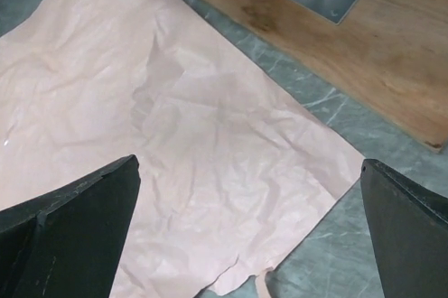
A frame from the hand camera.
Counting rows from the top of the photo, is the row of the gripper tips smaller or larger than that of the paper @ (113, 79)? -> larger
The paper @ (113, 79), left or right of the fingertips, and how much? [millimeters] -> left by 197
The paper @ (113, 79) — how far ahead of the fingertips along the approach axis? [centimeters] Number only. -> 29.6
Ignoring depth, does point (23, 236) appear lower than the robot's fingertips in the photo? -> yes
